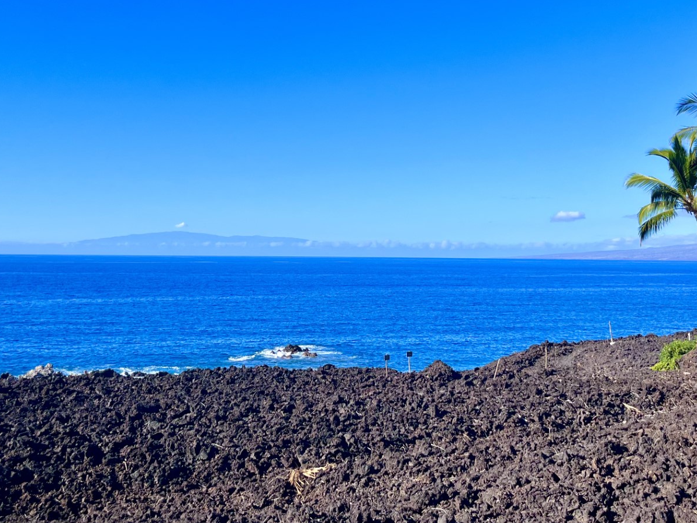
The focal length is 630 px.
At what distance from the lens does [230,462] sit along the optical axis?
11.6 m

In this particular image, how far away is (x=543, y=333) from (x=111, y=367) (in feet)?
97.2

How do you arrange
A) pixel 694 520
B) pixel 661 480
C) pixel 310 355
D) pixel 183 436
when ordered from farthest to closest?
1. pixel 310 355
2. pixel 183 436
3. pixel 661 480
4. pixel 694 520

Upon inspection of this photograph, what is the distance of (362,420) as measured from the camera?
45.8 feet

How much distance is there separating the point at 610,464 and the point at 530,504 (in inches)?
81.1

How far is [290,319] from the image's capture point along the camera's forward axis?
184 ft

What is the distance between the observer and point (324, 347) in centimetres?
3856

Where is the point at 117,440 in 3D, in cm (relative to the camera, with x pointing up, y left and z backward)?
(-349, 449, -1234)

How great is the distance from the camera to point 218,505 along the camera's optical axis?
9.82 m

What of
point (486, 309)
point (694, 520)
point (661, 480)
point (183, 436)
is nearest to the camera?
point (694, 520)

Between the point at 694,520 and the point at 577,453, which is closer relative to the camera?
the point at 694,520

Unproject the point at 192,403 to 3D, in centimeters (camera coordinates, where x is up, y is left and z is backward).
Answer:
(-355, 387, -1575)

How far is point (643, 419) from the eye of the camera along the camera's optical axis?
12.8m

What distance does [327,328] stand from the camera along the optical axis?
49.3 meters

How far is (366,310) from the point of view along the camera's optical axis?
2570 inches

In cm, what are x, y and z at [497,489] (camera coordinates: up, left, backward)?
(-327, -214, -894)

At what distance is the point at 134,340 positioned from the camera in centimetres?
4181

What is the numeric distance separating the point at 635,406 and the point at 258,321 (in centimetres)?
4150

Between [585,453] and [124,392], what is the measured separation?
40.6ft

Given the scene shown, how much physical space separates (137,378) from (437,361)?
971cm

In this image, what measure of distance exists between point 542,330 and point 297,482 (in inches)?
1578

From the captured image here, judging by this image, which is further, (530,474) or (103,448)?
(103,448)

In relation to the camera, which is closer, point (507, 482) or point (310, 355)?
point (507, 482)
